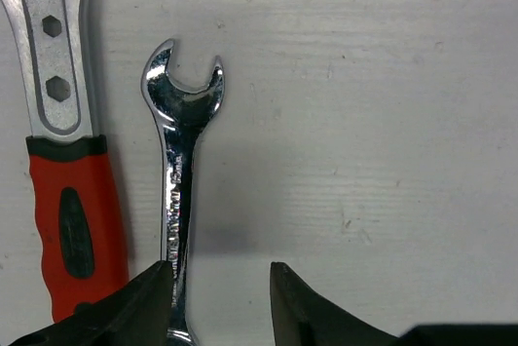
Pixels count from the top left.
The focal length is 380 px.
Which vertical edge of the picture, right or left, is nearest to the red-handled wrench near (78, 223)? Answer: Left.
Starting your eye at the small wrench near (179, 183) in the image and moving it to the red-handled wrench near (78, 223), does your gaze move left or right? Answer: Left.
